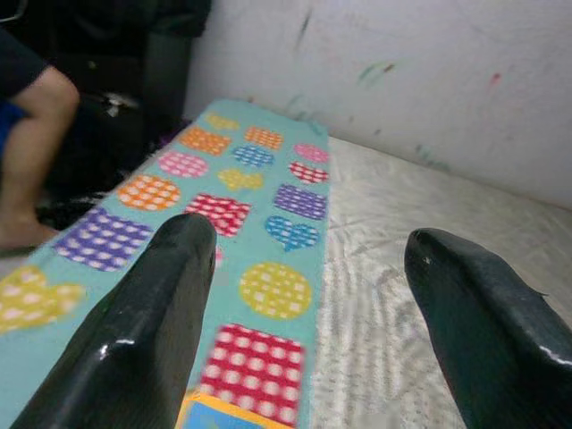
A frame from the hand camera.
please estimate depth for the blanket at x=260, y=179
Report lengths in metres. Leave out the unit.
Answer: 0.909
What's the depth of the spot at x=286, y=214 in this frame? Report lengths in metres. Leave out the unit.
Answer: 0.806
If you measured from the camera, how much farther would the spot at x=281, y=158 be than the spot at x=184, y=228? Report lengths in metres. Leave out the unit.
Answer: 0.953
